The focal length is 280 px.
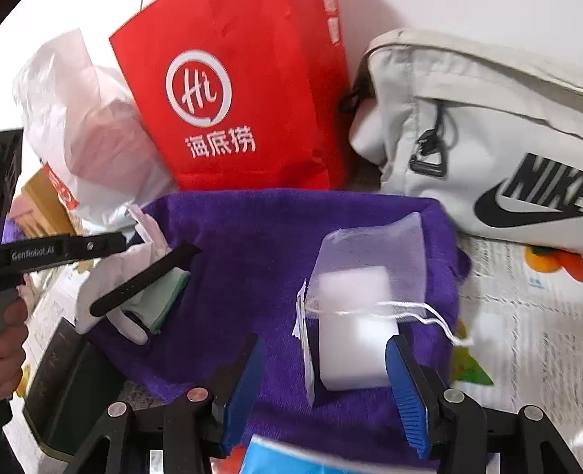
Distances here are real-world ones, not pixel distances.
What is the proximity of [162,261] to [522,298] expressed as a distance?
0.336m

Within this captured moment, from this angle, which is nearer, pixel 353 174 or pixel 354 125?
pixel 354 125

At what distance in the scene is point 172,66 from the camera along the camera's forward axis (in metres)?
0.231

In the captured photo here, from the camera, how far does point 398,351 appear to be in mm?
94

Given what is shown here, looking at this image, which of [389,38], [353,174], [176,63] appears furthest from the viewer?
[353,174]

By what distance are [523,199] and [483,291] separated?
8.5cm

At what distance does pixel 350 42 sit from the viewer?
266 mm

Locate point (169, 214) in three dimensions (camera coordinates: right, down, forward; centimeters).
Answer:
(-16.0, -3.2, 34.5)

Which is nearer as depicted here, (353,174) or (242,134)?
(242,134)

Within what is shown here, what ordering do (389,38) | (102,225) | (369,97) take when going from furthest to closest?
1. (102,225)
2. (369,97)
3. (389,38)

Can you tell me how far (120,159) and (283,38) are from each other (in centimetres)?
27.1

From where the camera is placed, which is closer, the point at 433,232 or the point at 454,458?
the point at 454,458

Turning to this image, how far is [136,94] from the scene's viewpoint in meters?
0.274

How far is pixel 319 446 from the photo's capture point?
4.38 inches

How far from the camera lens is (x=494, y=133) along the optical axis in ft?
0.532

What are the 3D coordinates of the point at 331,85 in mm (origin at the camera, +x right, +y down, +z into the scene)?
(34, -148, 244)

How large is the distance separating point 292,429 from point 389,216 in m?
0.184

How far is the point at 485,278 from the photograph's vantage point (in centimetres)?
19.5

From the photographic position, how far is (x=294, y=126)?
0.795 ft

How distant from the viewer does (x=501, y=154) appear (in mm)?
165

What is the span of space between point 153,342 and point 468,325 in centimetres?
26.9

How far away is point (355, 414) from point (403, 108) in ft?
0.776

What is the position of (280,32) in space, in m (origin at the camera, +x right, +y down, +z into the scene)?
(-0.014, -0.163, 0.182)
